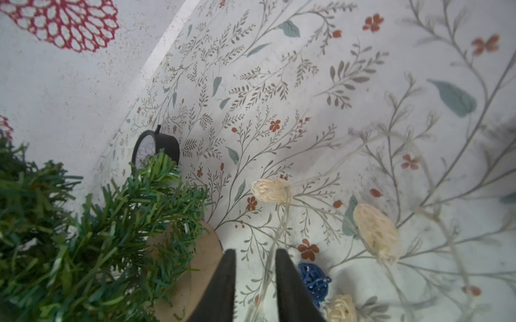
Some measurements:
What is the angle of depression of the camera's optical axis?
approx. 55°

